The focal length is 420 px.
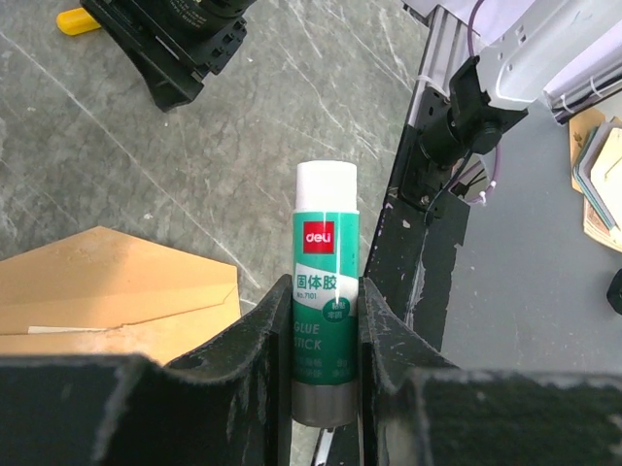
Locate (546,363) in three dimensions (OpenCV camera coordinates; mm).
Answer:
(324, 179, 545)

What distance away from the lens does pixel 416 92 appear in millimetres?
598

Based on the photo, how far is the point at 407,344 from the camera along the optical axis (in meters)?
0.086

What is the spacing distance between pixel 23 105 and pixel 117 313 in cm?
19.8

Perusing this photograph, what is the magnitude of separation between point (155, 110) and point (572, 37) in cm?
39.1

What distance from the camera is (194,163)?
1.405ft

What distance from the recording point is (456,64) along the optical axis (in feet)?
2.160

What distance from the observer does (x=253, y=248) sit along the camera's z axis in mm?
425

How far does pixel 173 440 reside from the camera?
4.8 cm

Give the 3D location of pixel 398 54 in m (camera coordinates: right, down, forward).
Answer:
(0.130, -0.262, 0.608)

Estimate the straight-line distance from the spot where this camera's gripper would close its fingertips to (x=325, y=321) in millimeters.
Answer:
36

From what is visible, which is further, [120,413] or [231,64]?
[231,64]

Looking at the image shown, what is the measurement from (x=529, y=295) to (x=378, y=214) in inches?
10.32

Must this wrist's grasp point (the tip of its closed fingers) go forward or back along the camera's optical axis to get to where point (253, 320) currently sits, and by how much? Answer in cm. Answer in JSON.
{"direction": "back", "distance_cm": 4.7}

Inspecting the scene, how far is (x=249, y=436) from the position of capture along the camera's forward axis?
0.073m

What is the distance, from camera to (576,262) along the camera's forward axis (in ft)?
2.093

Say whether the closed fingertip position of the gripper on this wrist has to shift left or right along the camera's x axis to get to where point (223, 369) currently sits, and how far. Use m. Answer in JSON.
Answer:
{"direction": "left", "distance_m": 0.022}

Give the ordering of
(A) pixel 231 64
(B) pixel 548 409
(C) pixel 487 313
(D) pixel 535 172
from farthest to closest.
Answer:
(D) pixel 535 172 → (C) pixel 487 313 → (A) pixel 231 64 → (B) pixel 548 409

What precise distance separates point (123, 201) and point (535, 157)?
2.038ft

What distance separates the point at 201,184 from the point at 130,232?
8.0cm

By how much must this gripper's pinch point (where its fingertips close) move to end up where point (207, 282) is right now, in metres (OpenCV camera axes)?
(-0.100, 0.026, 0.241)

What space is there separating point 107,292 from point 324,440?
23.5 cm

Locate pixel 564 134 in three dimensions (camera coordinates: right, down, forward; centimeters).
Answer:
(47.0, -18.3, 73.6)

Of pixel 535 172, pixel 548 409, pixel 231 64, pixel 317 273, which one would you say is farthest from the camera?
pixel 535 172

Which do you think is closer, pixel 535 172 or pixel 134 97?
pixel 134 97

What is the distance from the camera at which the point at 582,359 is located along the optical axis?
57.7 cm

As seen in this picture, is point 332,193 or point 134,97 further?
point 134,97
